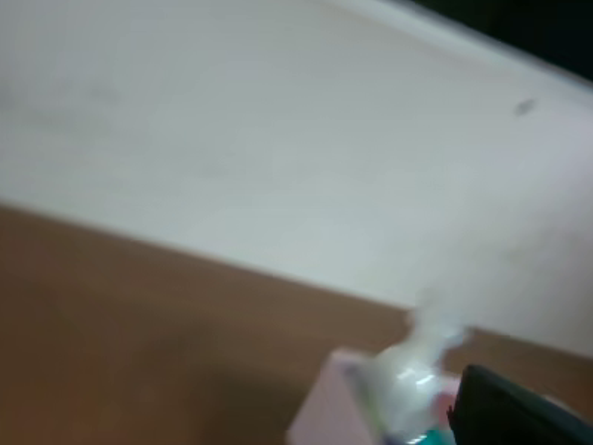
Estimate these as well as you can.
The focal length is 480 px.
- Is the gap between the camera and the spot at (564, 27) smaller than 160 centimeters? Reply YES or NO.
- YES
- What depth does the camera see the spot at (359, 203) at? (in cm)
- 69.3 centimeters
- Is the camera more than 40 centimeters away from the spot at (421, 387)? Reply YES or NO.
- NO
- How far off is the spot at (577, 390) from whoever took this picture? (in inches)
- 30.0 inches
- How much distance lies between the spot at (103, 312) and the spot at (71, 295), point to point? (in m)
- 0.036 meters
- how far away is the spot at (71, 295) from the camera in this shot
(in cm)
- 45.1 centimeters
